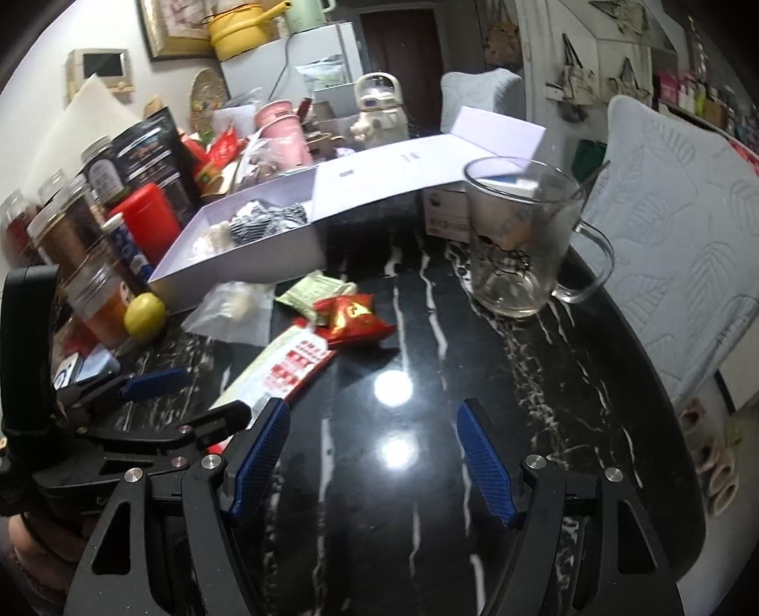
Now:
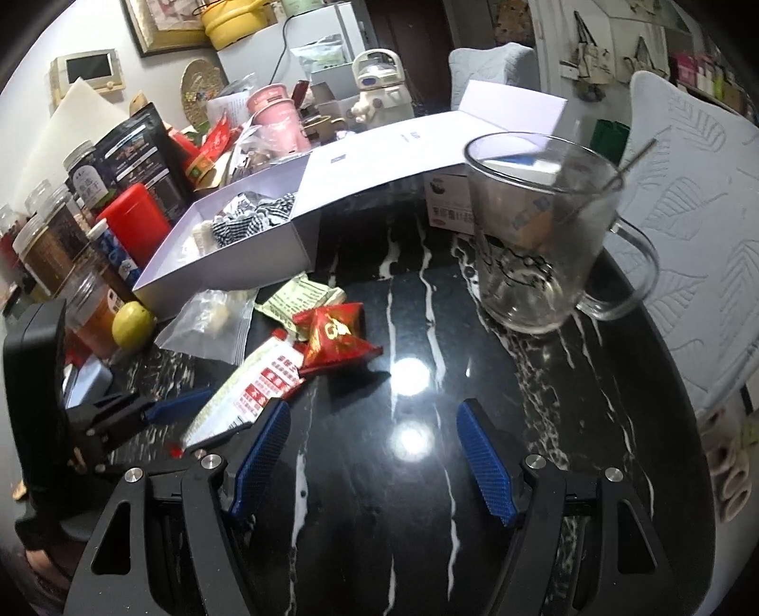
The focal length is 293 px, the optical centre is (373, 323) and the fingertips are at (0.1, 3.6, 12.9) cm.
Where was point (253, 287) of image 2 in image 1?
[270, 282]
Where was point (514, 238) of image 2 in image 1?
[500, 243]
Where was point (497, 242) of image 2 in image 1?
[488, 241]
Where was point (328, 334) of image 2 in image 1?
[350, 314]
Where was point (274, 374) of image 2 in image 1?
[299, 355]
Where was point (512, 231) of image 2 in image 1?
[497, 238]
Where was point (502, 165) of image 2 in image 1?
[492, 183]
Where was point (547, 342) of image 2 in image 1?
[528, 324]
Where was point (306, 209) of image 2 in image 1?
[318, 217]
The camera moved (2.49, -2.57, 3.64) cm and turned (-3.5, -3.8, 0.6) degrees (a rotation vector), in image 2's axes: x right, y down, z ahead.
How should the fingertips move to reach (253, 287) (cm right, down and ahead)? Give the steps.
In image 1: (270, 282)
Lens distortion: small
With the camera's turn undone = (270, 282) rotated by (3.5, 3.8, -0.6) degrees = (290, 266)
Shift in x = 290 - 253 = 37 px
Pixels from centre = 290 - 373 = -83 px
Depth = (focal length × move right - pixels from centre × move ahead) / shift = (293 × 2.49 - (-83) × 3.64) / 37 = (729.57 - (-302.12)) / 37 = 1031.69 / 37 = 27.9 cm
Right of the camera ≈ -12.2 cm
Down from the camera ≈ -3.6 cm
From the fingertips = (right, down, depth) - fingertips = (-12.2, -3.6, 27.9) - (0.1, 3.6, 12.9) = (-12.3, -7.2, 15.0) cm
Is that point where the fingertips would close? no
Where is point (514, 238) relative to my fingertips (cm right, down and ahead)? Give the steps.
In image 1: (500, 243)
Lens distortion: too large to triangulate
Depth ≈ 12.3 cm
Right of the camera ≈ 6.7 cm
Down from the camera ≈ -4.0 cm
From the fingertips = (right, down, depth) - fingertips = (6.7, -4.0, 12.3) - (0.1, 3.6, 12.9) = (6.6, -7.6, -0.6) cm
Is that point where the fingertips would close? no
